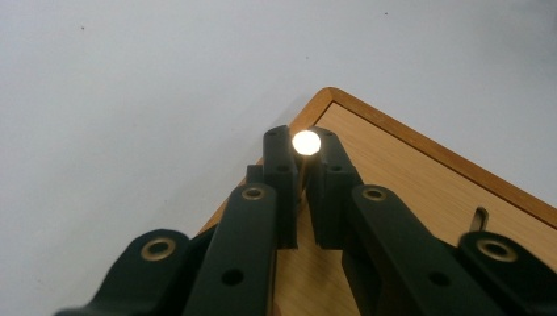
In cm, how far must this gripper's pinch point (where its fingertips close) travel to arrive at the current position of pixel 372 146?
5.9

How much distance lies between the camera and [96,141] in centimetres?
14.0

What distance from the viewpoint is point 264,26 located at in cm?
19.5

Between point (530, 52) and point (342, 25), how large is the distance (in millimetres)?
144

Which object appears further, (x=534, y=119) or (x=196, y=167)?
(x=534, y=119)

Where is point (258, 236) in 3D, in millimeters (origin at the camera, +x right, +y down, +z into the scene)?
(-4, 17, 61)

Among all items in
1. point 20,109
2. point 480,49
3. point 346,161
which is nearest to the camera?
point 346,161

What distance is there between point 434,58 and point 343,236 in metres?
0.171

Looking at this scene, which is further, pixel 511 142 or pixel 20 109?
pixel 511 142

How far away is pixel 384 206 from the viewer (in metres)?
0.071

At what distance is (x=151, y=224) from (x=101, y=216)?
0.022m

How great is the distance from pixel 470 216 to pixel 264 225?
0.376ft

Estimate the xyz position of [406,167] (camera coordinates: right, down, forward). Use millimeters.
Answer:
(66, 5, 147)

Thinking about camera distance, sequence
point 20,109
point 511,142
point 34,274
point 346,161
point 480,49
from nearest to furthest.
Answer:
point 346,161, point 34,274, point 20,109, point 511,142, point 480,49

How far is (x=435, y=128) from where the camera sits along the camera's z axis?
6.56 inches

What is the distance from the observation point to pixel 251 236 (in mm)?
61

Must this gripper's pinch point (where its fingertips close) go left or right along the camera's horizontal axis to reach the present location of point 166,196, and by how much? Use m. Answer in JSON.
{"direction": "left", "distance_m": 0.056}

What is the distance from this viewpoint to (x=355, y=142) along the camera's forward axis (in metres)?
0.147

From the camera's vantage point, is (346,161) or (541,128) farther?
(541,128)

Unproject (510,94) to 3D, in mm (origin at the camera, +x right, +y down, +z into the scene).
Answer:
(154, -42, 187)

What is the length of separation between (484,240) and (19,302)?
152 mm

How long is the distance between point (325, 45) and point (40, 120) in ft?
0.556

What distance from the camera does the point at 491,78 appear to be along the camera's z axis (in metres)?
0.193

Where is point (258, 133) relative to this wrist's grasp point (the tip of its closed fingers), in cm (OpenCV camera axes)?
(-1.6, -0.8, 4.5)

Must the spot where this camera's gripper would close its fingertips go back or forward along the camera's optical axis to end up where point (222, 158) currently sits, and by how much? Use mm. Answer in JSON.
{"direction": "forward", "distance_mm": 35}

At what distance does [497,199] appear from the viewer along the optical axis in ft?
0.455

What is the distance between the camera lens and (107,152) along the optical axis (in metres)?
0.138
